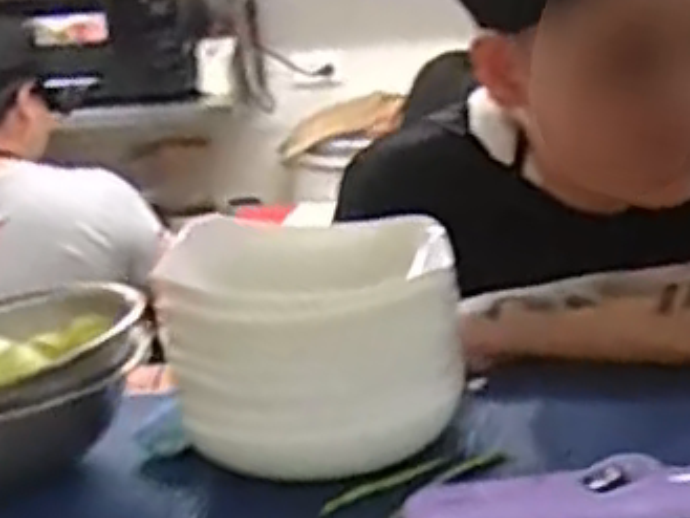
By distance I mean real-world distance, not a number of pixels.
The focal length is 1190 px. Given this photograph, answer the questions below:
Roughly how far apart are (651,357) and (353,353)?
22.0 cm

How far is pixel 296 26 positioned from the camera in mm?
2501

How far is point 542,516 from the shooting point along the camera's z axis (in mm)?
547

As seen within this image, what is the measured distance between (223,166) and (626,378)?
1954 millimetres

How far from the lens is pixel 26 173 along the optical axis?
1.688 metres

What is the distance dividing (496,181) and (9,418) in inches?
18.13

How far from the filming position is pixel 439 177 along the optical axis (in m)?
0.936

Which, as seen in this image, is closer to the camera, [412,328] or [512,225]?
[412,328]

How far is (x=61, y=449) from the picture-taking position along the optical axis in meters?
0.645

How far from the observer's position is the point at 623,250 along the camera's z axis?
938mm

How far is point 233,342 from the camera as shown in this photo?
0.580 metres

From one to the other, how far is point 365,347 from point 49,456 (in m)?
0.185

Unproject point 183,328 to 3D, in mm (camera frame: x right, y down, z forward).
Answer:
(-76, 34, 580)

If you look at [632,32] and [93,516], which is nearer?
[93,516]

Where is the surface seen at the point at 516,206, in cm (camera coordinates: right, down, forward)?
(13.8, -4.2, 95.1)

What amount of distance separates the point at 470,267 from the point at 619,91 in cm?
22.8

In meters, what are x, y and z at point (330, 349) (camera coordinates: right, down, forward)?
(-0.007, 0.044, 0.584)

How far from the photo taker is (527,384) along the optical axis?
0.735 m

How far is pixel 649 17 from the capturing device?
751 mm

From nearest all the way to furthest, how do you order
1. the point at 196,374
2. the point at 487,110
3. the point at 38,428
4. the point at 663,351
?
1. the point at 196,374
2. the point at 38,428
3. the point at 663,351
4. the point at 487,110

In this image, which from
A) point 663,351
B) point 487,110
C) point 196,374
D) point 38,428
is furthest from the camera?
point 487,110

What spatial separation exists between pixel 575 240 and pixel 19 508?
50.1cm

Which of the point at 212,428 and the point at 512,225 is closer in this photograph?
the point at 212,428
